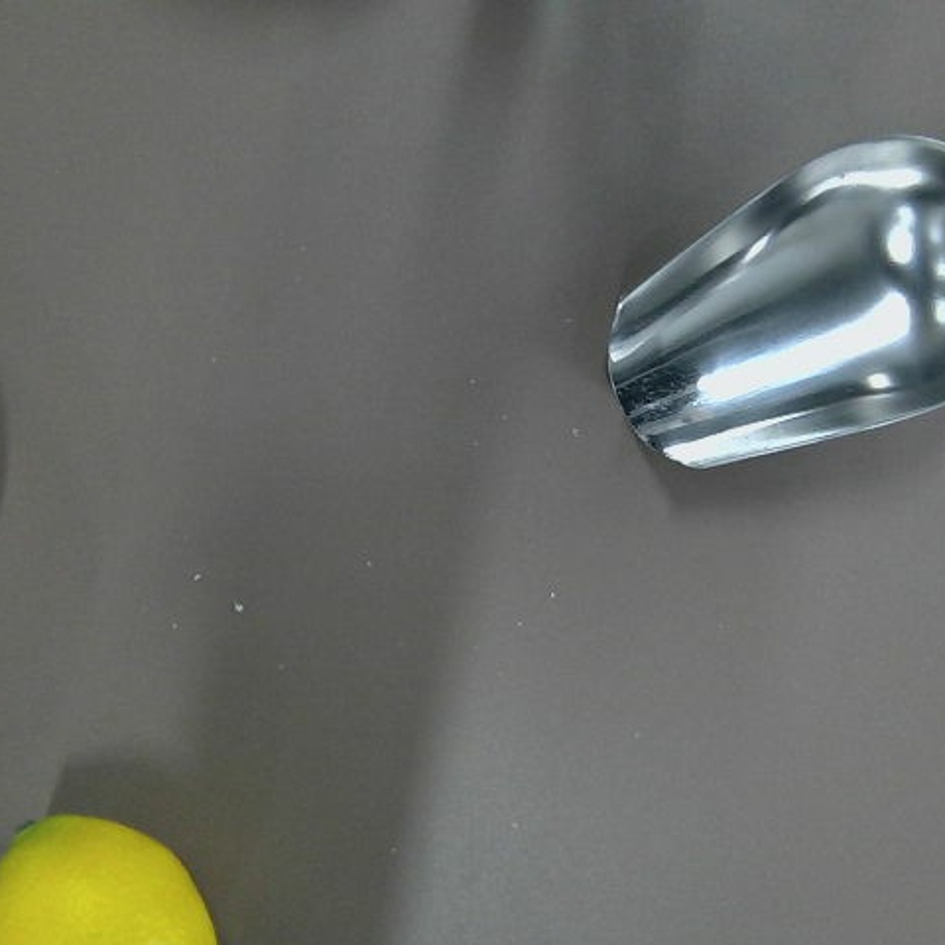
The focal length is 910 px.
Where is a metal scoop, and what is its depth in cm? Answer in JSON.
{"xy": [863, 294], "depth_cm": 32.7}
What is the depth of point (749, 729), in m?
0.345
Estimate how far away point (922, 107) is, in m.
0.355
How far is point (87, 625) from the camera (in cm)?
34.4
